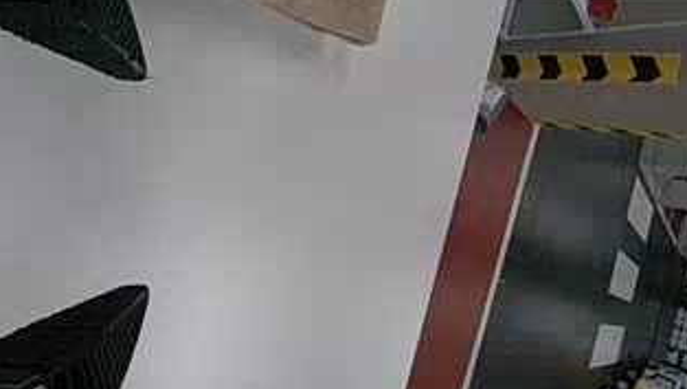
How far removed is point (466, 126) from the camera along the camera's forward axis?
0.633 metres

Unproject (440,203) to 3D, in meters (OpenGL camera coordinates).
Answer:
(0.123, -0.011, -0.615)

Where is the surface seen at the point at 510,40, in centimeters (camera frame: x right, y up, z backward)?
(81.3, 75.2, -232.8)

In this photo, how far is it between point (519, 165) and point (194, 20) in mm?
2933

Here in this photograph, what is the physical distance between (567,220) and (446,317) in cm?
198.1

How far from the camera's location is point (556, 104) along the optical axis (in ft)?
8.381

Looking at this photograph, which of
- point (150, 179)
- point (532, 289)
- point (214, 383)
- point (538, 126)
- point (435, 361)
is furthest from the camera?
point (532, 289)

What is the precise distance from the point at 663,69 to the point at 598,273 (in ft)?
12.701

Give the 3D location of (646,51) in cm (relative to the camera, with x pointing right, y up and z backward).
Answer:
(125.4, 59.3, -198.6)

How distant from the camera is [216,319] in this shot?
1.240 feet

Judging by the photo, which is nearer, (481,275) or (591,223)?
(481,275)

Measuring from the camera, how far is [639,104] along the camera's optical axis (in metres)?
2.266

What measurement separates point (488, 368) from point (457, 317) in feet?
2.456

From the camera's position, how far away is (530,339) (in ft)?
12.453

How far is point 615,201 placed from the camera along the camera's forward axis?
17.479ft

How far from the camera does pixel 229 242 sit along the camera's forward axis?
0.373 meters

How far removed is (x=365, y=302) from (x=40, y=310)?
1.082 feet

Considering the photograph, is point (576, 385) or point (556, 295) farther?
point (576, 385)

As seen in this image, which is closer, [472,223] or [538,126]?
[472,223]

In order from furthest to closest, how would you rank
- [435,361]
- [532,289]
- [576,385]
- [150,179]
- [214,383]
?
[576,385], [532,289], [435,361], [214,383], [150,179]

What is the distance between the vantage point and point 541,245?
3.591 meters

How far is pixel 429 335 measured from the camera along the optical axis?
8.141 feet

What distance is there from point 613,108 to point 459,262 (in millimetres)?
1093
